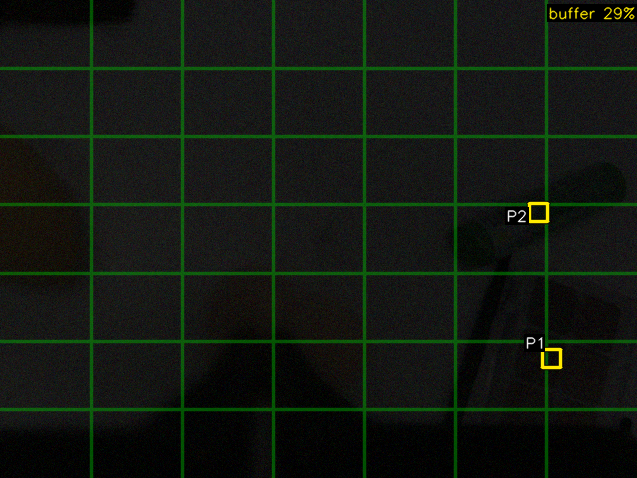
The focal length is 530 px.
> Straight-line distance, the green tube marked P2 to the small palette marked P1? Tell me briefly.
~2.2 inches
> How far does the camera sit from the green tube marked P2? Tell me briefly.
The green tube marked P2 sits about 7.8 inches away.
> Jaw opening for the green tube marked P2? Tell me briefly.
Maybe 0.7 inches.
